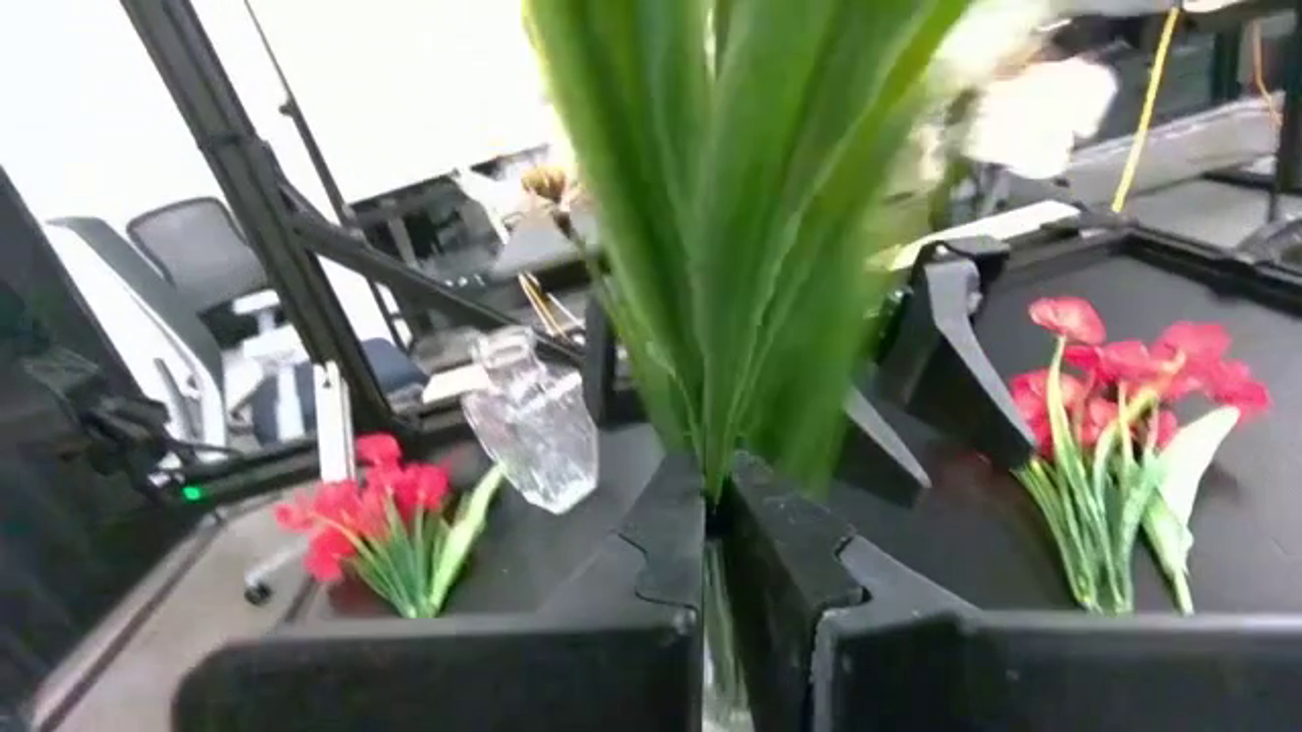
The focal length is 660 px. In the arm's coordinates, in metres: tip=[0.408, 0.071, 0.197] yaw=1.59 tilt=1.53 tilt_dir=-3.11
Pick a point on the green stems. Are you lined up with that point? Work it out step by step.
Green stems: pixel (711, 224)
Where the gripper would land if lowered straight down: (726, 476)
Error right in the image ~ 0.007 m, after correcting for the viewing angle (in raw pixels, the point is left of the landing spot)
Error up in the image ~ 0.011 m
Image right, in the arm's axes = (cos(yaw), sin(yaw)) = (cos(1.59), sin(1.59)) = (-0.019, 1.000)
Image up, in the arm's axes = (-sin(yaw), cos(yaw)) = (-1.000, -0.019)
Move = error right * image right + error up * image up = 0.007 * (-0.019, 1.000) + 0.011 * (-1.000, -0.019) = (-0.011, 0.007) m
Goal = tip + move = (0.408, 0.071) + (-0.011, 0.007) = (0.397, 0.078) m
Length of the move = sqrt((-0.011)**2 + 0.007**2) = 0.013 m
Lined up (within 0.02 m)? 0.013 < 0.02, so yes
